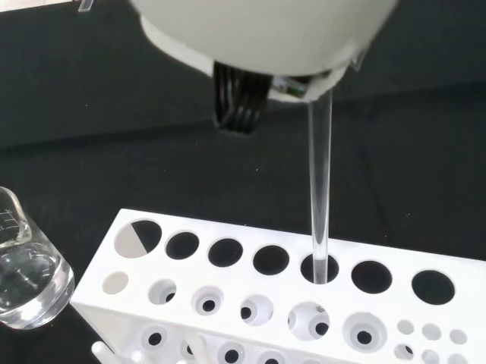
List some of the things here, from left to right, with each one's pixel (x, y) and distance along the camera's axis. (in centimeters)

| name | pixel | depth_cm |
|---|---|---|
| clear glass beaker | [36, 283] | 34.5 |
| white test tube rack | [157, 289] | 27.6 |

